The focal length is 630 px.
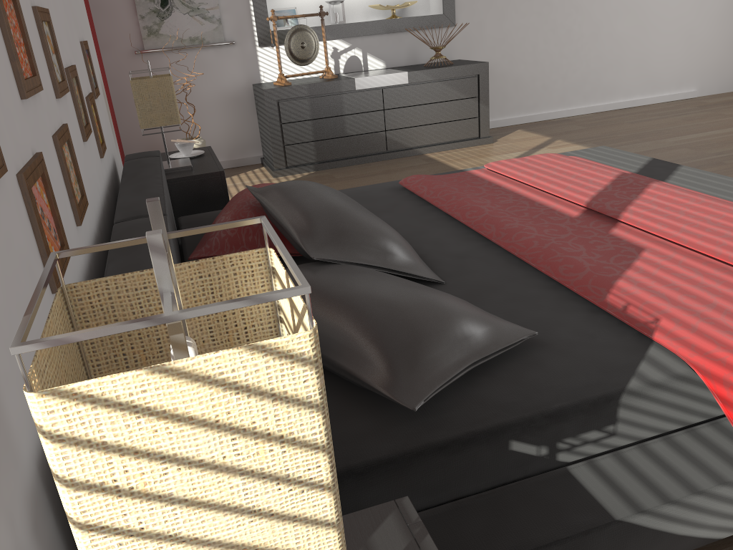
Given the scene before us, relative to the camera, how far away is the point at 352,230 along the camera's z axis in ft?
5.59

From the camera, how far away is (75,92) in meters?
1.77

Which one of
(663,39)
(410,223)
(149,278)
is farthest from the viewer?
(663,39)

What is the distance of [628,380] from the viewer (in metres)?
1.26

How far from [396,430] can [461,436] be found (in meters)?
0.12

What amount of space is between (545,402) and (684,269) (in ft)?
2.33

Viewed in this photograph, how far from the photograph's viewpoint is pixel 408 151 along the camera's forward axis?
4753 millimetres

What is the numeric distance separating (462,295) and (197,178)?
1.62 meters

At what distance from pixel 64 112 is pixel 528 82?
15.3 ft

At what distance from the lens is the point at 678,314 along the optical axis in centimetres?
143

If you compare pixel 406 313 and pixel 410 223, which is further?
pixel 410 223

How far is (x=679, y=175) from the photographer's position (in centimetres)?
258

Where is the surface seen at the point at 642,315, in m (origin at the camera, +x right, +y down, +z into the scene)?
(0.63, 0.09, 1.45)

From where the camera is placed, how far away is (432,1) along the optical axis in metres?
5.20

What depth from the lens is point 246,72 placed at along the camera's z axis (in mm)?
4758

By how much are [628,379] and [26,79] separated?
50.0 inches

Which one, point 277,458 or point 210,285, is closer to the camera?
point 277,458

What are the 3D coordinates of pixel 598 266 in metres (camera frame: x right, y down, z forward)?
(0.62, -0.02, 1.71)

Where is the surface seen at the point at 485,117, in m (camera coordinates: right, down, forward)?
(0.92, -1.21, 4.87)

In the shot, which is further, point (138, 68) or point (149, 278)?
point (138, 68)

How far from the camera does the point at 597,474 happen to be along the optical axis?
1201 millimetres

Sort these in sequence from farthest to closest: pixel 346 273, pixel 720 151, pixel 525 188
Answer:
pixel 720 151, pixel 525 188, pixel 346 273

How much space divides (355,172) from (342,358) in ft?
10.8
